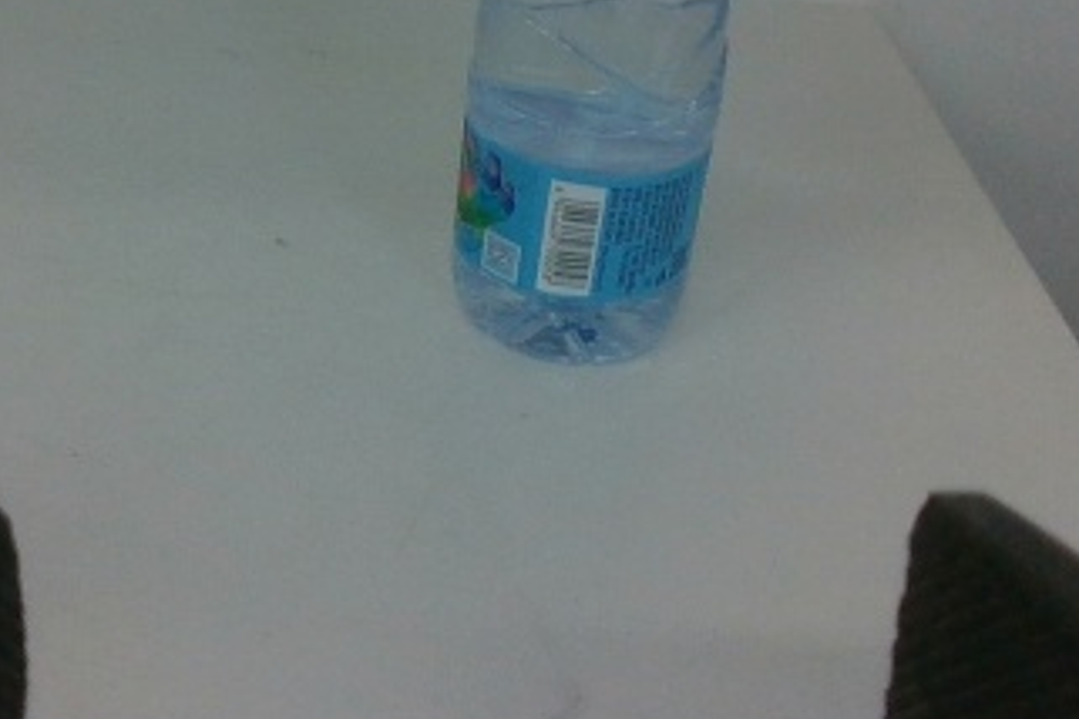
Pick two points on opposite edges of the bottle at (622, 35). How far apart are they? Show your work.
Actual size ~ 6.2 cm
Edge pixels: (478, 13), (724, 52)
Apparent size = sqrt((724 - 478)**2 + (52 - 13)**2) = 249 px
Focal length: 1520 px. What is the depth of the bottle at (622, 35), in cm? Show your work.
Distance from the camera = focal length * actual size / apparent size = 1520 * 6.2 / 249 = 37.8 cm
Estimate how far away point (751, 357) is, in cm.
42.6
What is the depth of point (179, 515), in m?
0.353
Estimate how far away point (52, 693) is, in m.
0.307
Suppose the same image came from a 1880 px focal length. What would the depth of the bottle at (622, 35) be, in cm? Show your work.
Distance from the camera = focal length * actual size / apparent size = 1880 * 6.2 / 249 = 46.8 cm
